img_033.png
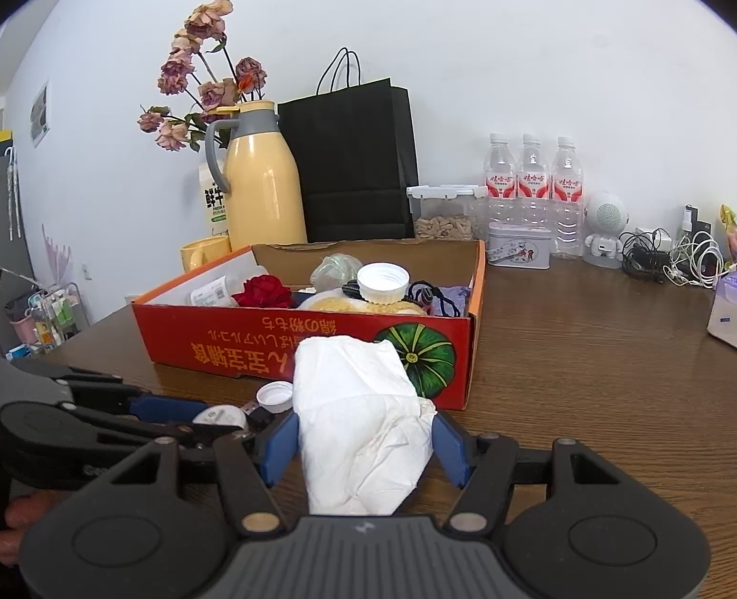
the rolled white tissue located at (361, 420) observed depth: 12.5 centimeters
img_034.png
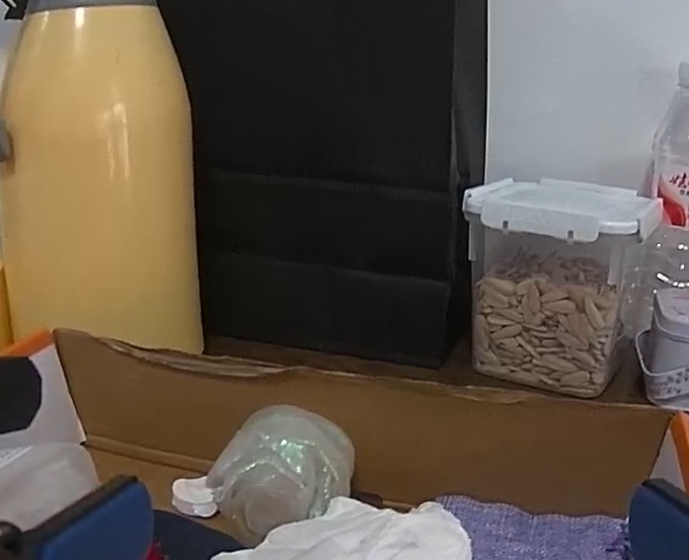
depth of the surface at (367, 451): 34.0 centimeters
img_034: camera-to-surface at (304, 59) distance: 50.1 centimeters
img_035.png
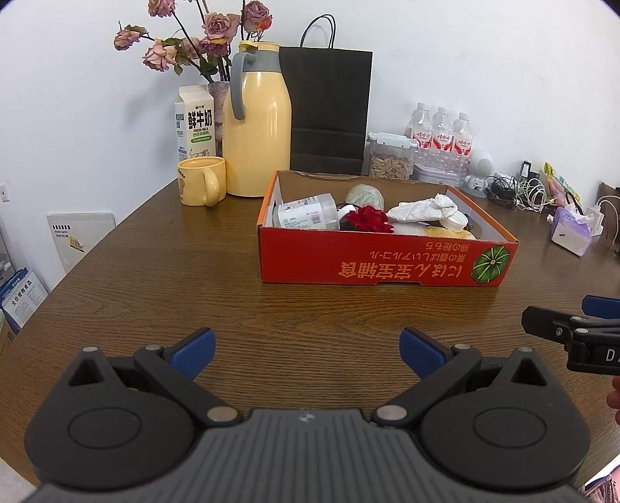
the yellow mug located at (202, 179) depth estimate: 47.5 centimeters
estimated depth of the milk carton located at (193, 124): 53.9 centimeters
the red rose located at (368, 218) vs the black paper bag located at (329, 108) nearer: The red rose
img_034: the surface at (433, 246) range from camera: 49.2 centimeters
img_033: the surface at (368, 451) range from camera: 12.3 centimeters
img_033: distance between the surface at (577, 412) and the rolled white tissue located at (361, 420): 17.3 centimeters
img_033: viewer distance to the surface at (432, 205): 55.1 centimeters
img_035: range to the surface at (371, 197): 43.9 centimeters
